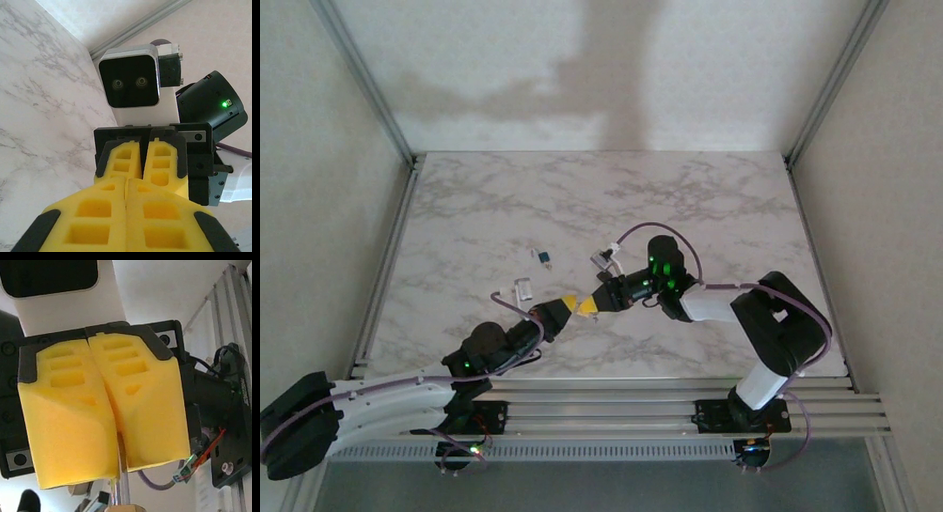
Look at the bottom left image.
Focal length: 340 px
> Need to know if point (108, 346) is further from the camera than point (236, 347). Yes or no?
No.
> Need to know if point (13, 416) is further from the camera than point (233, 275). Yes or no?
No.
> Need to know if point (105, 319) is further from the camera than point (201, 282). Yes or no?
No.
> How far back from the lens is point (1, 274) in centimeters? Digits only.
13.9
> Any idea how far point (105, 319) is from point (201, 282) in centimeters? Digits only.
53.8
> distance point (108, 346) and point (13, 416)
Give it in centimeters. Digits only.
6.1
